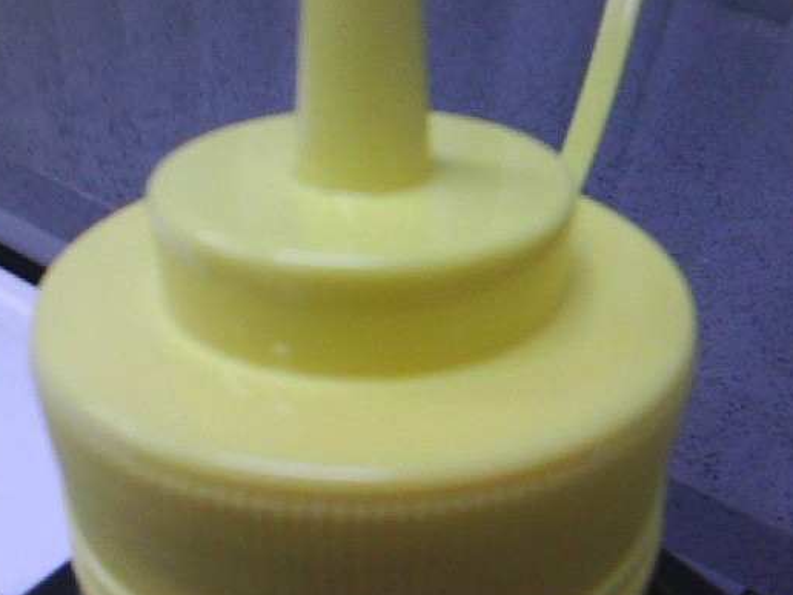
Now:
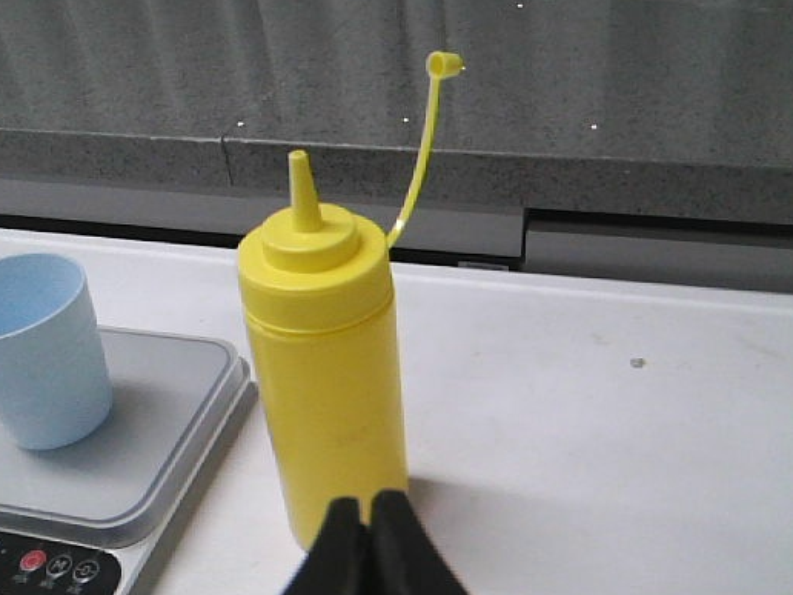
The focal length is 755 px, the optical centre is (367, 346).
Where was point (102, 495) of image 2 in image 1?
out of view
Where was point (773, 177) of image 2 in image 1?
out of view
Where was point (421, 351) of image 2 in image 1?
out of view
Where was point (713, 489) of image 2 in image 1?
out of view
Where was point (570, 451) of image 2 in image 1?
out of view
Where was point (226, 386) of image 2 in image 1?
out of view
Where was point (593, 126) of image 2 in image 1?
out of view
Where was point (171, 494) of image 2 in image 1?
out of view
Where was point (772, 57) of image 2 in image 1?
out of view
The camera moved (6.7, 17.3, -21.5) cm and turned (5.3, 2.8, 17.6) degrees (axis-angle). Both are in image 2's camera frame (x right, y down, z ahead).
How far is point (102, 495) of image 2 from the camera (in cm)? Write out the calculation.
Match in image 1: out of view, so can't triangulate
Estimated depth ≈ 37.3 cm
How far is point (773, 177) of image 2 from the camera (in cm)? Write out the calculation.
Match in image 1: out of view, so can't triangulate
Estimated depth ≈ 46.4 cm
